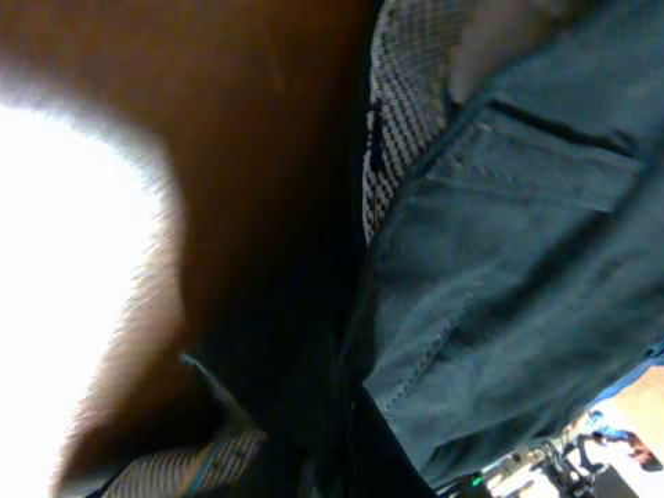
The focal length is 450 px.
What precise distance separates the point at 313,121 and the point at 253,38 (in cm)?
2.0

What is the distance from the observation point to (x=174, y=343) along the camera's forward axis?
0.361ft

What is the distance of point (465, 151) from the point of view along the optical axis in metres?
0.105

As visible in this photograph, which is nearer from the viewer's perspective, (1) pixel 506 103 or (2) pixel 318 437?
(2) pixel 318 437

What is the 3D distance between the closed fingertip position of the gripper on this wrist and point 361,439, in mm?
27

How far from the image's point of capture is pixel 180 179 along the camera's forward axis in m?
0.078

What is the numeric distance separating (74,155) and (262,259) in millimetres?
45

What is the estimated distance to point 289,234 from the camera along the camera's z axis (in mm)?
101

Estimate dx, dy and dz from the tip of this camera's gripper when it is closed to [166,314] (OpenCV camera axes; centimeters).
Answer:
(-3.7, -1.9, 0.7)

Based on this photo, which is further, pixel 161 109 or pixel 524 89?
pixel 524 89

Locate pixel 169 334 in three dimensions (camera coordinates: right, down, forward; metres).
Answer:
(-0.039, 0.020, 0.107)

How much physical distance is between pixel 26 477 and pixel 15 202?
0.314 ft

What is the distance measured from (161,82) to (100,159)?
0.051ft

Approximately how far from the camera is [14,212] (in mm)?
69

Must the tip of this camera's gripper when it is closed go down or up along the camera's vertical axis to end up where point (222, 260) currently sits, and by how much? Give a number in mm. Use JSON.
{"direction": "up", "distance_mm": 31}

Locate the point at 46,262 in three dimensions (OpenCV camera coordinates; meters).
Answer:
(-0.050, 0.002, 0.078)

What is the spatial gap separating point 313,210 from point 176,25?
0.155 feet

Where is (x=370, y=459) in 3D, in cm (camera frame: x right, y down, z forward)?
(0.5, 3.0, 6.4)

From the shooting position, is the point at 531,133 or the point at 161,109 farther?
the point at 531,133

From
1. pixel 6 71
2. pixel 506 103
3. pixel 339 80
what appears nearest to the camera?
pixel 6 71

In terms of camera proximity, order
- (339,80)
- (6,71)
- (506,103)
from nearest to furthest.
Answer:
(6,71) → (339,80) → (506,103)

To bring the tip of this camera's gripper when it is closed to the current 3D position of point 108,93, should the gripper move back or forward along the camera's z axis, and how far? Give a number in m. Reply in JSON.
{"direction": "back", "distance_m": 0.032}

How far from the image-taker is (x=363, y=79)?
8.1 cm

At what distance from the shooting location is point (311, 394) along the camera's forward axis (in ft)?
0.282

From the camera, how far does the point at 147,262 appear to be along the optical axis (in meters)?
0.088

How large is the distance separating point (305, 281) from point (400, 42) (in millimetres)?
56

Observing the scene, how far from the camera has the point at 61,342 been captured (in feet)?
0.305
